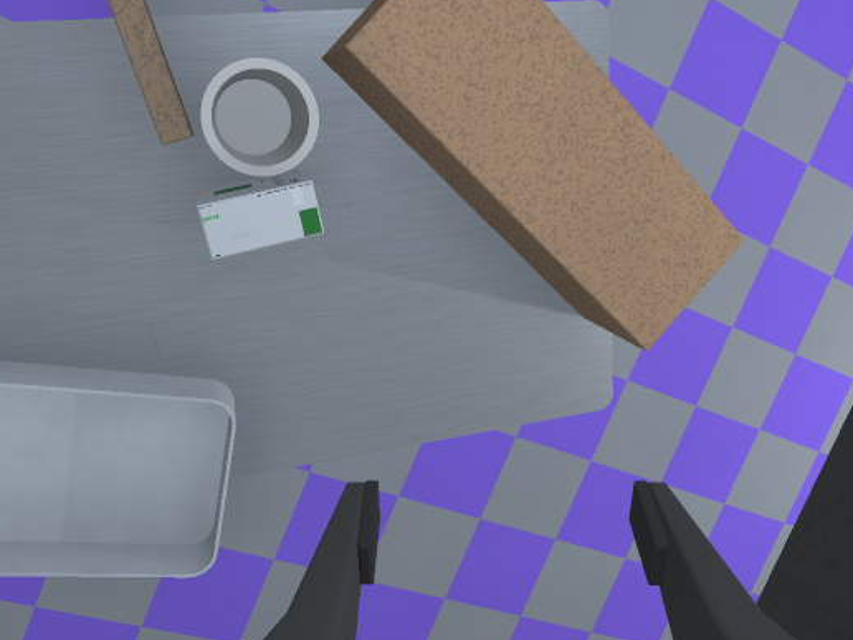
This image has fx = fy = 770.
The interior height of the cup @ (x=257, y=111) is 0.06 m.
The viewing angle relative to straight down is 21°.
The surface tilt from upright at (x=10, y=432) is 90°.
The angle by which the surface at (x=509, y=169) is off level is 0°.
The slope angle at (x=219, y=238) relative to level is 0°.
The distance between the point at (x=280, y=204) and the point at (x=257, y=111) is 0.08 m.
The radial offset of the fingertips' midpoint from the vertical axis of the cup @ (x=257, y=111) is 0.06 m.
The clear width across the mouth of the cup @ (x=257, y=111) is 0.04 m.
